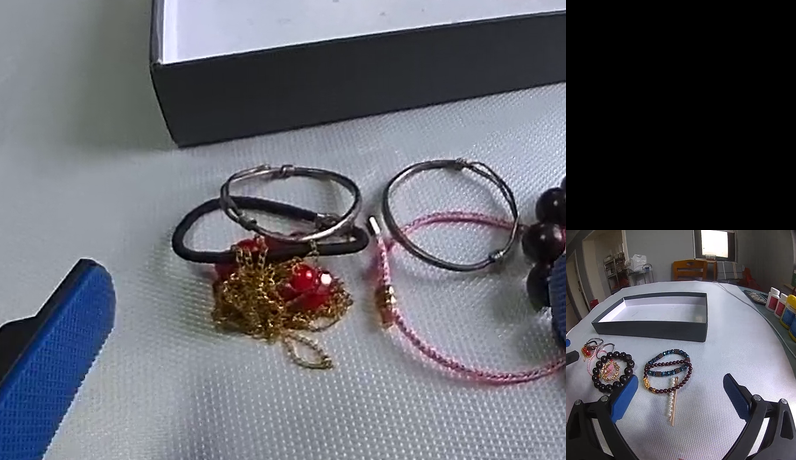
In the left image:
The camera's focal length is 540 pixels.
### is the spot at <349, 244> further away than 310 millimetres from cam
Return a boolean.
false

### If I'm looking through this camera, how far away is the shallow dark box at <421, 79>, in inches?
8 inches

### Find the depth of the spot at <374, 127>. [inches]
8 inches

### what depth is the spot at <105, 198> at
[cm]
19 centimetres

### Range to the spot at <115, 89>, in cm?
23 centimetres

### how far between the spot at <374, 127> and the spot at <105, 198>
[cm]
11 centimetres

